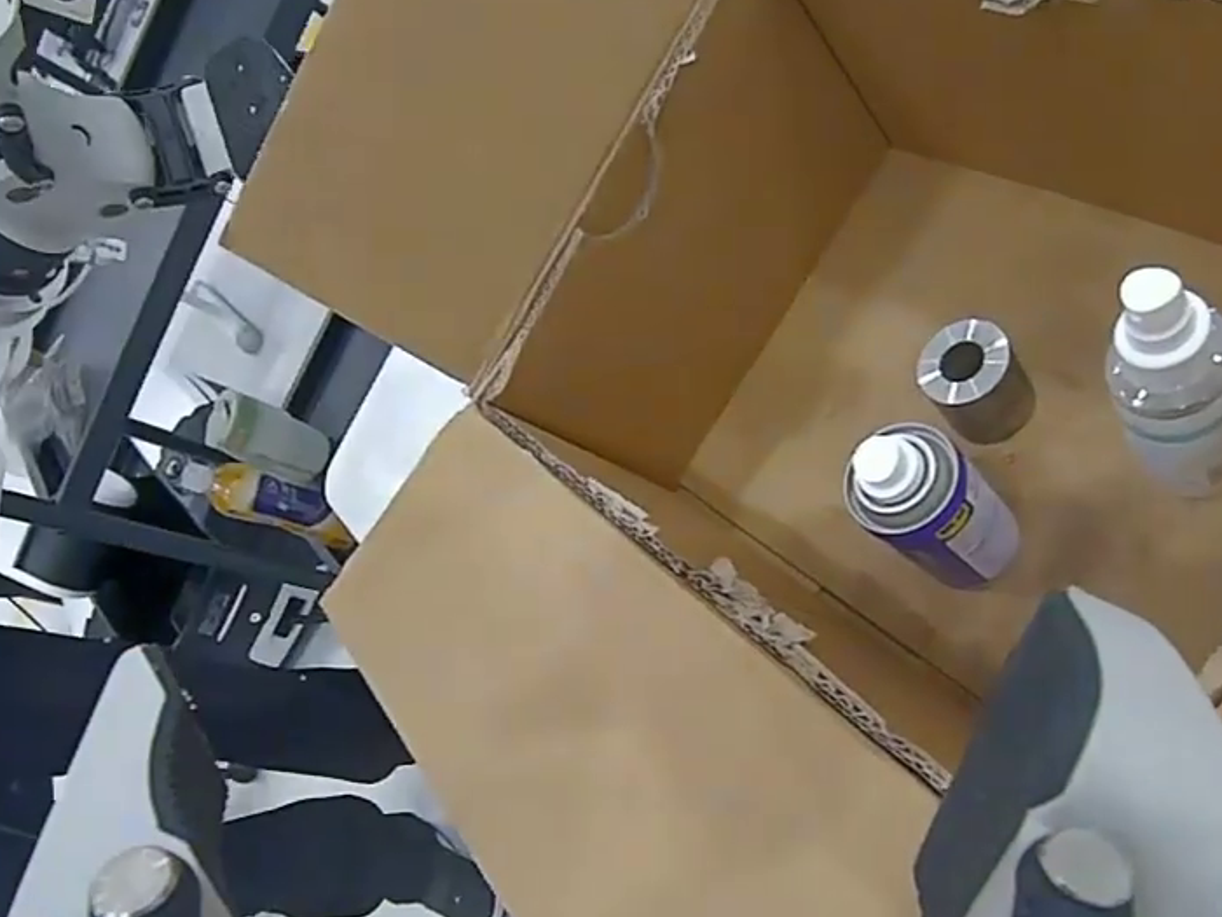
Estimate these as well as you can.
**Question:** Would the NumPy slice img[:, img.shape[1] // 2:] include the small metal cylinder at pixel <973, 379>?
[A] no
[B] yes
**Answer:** [B]

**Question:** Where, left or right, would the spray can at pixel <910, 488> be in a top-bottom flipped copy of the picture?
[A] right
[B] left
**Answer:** [A]

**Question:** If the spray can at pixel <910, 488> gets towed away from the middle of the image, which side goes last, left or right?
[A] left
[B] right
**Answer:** [A]

